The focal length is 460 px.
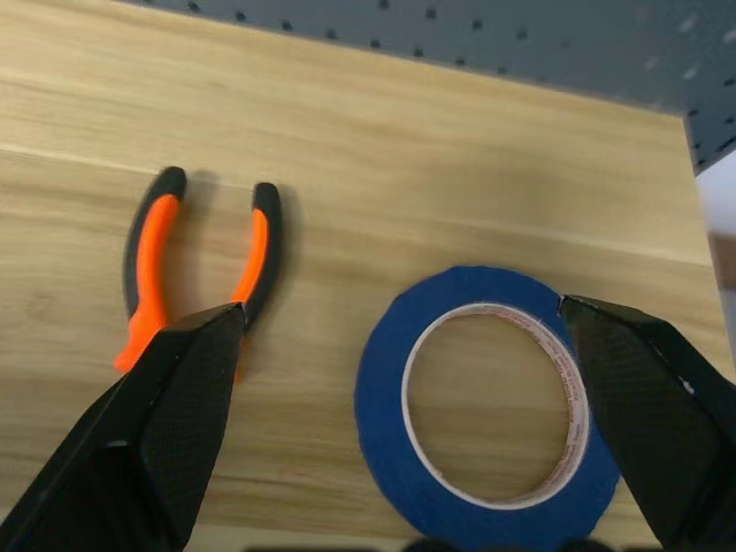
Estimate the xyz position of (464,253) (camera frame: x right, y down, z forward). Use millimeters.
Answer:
(46, -10, 204)

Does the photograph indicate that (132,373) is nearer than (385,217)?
Yes

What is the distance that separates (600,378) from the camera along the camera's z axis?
0.295ft

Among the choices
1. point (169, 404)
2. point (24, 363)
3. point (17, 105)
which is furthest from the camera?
point (17, 105)

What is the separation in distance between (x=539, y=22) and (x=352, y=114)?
10.5 cm

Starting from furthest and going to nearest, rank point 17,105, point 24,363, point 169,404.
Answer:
1. point 17,105
2. point 24,363
3. point 169,404

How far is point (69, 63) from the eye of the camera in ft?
0.686

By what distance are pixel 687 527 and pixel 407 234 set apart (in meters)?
0.151

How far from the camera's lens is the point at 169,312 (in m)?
0.169

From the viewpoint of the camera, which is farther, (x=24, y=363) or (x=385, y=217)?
(x=385, y=217)

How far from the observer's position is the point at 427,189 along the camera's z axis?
216 mm

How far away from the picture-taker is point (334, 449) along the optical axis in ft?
0.529

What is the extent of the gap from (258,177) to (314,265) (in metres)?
0.049

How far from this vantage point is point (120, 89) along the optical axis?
0.687 feet

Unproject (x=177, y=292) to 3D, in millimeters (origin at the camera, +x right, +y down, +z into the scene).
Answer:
(-71, 6, 173)

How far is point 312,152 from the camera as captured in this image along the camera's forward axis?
213 mm

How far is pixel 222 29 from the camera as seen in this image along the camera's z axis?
0.232 m

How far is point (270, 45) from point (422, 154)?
9.9 centimetres

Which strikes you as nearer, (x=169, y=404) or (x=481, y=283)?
(x=169, y=404)

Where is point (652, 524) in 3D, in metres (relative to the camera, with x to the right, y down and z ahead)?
(0.048, 0.041, 0.074)

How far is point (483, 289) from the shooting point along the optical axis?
0.185 metres

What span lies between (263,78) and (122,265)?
0.384ft

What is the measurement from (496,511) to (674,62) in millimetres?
246
